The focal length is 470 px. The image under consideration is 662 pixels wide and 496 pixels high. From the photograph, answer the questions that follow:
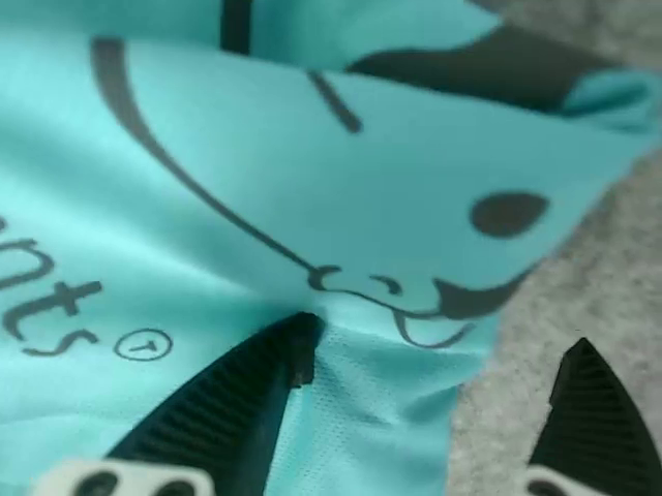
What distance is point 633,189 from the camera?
10.3 centimetres

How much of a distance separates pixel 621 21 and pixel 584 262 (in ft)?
0.190

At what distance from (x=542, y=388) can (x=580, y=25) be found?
0.114 m

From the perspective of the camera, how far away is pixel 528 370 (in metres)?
0.146

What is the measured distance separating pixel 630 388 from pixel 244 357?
133mm

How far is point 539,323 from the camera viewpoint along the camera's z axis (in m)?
0.131

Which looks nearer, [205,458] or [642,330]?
[205,458]

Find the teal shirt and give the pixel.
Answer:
(310, 175)

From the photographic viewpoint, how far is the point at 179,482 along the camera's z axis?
0.074 meters

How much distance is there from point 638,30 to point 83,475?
0.385ft

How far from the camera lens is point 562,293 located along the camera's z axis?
12.4 cm

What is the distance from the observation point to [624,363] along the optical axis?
0.486ft

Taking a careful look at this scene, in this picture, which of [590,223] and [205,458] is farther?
[590,223]

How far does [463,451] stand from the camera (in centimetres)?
17.8

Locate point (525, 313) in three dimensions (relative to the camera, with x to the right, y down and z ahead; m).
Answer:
(0.050, 0.018, 0.127)

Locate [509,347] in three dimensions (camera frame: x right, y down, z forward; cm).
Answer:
(4.9, 2.9, 13.7)

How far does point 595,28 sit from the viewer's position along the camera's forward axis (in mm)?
80
